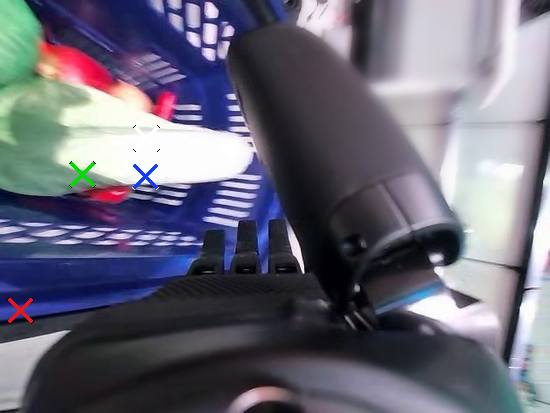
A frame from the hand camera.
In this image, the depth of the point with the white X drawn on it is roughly 30.3 centimetres.
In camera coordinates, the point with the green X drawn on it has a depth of 27.7 centimetres.
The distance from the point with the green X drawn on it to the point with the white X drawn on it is 7.5 centimetres.
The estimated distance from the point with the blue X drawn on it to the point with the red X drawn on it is 17.9 centimetres.
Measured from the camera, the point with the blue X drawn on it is 30.8 centimetres away.
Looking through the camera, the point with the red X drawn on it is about 15.6 centimetres away.
